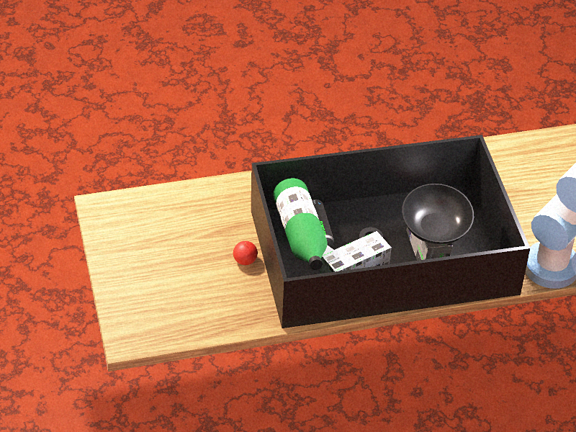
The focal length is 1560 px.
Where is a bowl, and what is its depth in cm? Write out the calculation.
Location: (438, 214)
Edge pixels: (402, 214), (473, 214)
Size in the image = 473 - 402 = 71 px
True size ≈ 17.3 cm
Depth = focal length · true size / size in the image = 1560 · 17.3 / 71 = 380.1 cm
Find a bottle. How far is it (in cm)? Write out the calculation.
Location: (300, 222)
Edge pixels: (285, 230), (318, 218)
Size in the image = √((318 - 285)² + (230 - 218)²) = 35 px
True size ≈ 8.5 cm
Depth = focal length · true size / size in the image = 1560 · 8.5 / 35 = 378.9 cm
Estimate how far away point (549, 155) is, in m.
4.198
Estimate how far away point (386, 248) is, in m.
3.792
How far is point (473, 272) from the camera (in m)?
3.749
